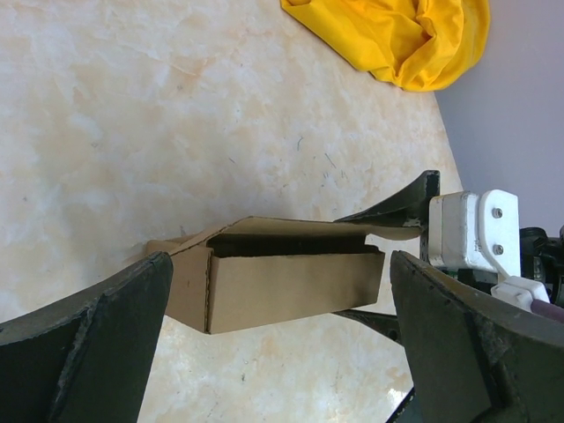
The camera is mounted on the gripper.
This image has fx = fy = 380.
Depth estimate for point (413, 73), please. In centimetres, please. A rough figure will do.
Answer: 61 centimetres
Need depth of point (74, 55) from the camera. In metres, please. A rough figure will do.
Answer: 0.29 metres
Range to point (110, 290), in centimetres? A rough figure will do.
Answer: 10 centimetres
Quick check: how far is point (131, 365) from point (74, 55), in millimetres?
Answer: 273 millimetres
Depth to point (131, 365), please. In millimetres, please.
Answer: 110 millimetres
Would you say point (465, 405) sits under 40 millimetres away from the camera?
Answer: no
